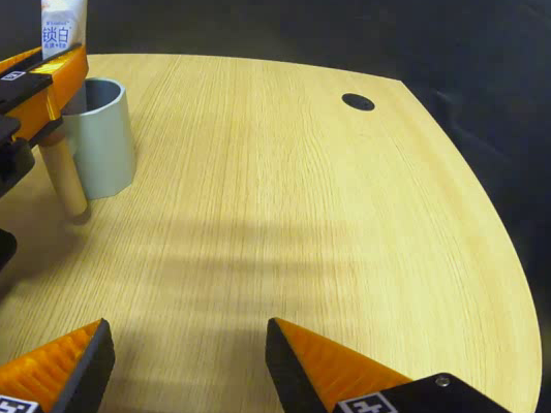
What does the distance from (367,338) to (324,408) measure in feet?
0.58

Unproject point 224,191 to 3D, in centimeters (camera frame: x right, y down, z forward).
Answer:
(-4.9, -1.6, 32.0)

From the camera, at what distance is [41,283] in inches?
8.38

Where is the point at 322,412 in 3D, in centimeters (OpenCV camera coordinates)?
(2.0, 7.2, 8.4)

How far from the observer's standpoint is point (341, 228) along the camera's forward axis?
316mm

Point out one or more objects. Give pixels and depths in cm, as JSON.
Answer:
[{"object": "cup", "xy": [101, 137], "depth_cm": 23.4}, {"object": "tabletop", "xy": [284, 220], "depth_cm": 31.0}]

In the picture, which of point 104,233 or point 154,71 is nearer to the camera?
point 104,233

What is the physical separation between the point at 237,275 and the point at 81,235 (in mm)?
142

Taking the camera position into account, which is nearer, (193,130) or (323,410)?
(323,410)

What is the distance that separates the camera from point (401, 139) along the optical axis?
17.44 inches

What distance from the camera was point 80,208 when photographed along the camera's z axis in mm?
239

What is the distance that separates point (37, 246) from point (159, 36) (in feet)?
1.53

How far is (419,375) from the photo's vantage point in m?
0.23

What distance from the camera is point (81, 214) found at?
26.7cm

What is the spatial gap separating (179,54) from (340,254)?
0.48 meters

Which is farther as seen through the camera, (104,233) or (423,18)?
(423,18)

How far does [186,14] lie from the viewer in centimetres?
45.8

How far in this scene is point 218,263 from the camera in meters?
0.27
